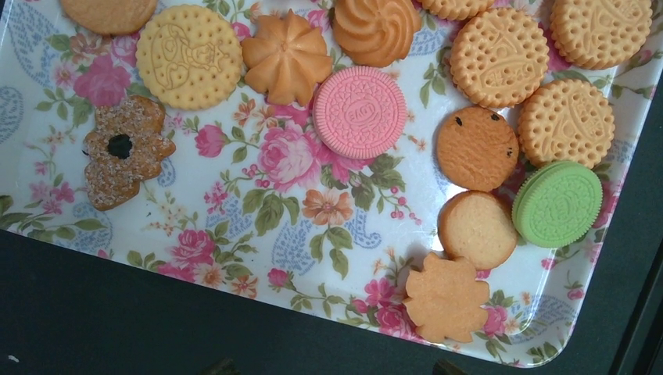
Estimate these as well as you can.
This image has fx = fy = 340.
The orange swirl cookie located at (376, 23) — depth (cm)?
=> 15.4 centimeters.
What's the grasp width for the pink cookie located at (360, 108) (cm)?
=> 4.5 centimeters.
Give me the range from the camera to the pink cookie located at (360, 108). [cm]
=> 16.3 centimeters.
